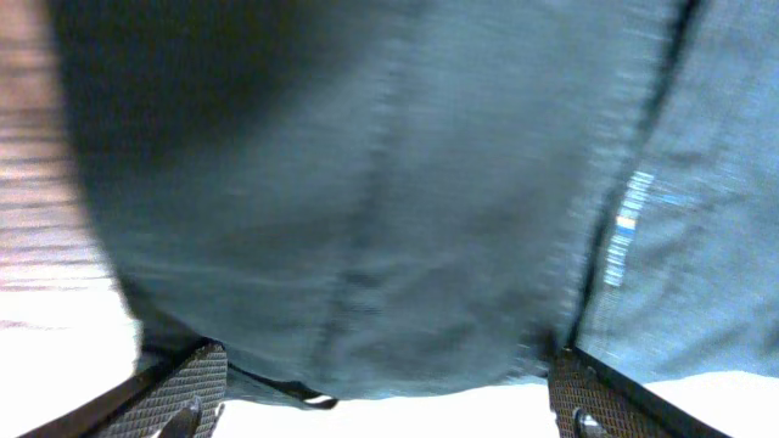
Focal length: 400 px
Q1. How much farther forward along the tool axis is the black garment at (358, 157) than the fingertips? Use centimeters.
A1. 1.1cm

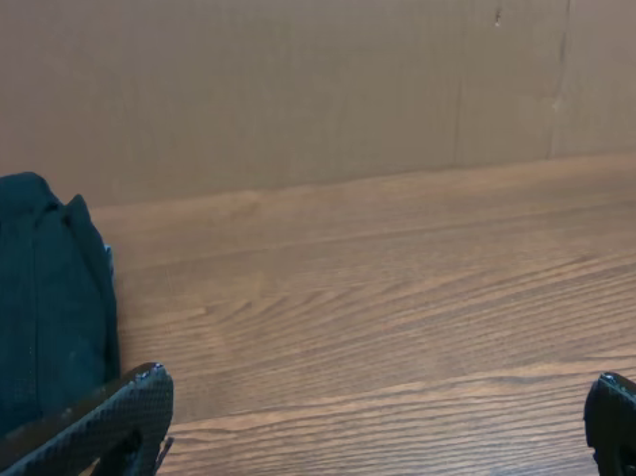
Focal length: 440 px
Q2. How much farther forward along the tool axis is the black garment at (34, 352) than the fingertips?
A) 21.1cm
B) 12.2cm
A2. B

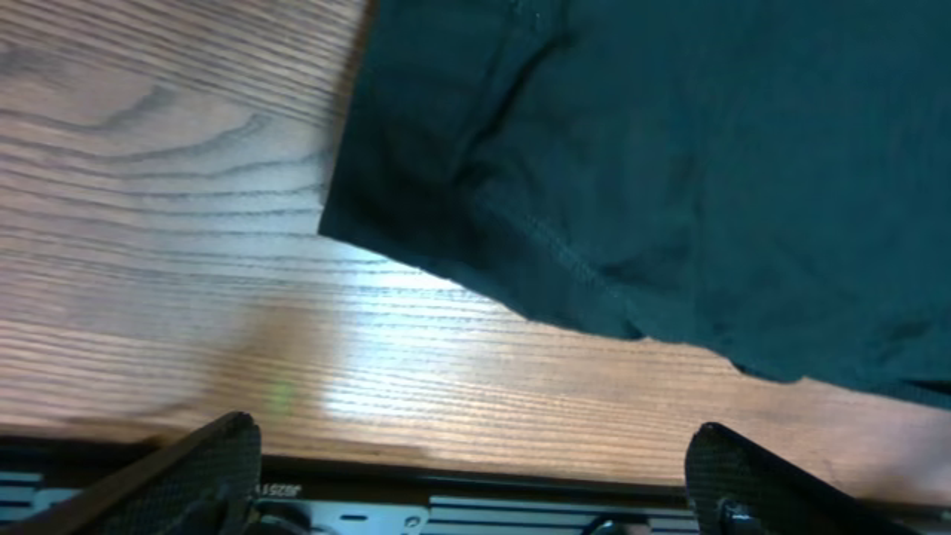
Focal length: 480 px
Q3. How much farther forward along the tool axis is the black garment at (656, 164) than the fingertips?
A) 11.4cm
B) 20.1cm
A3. A

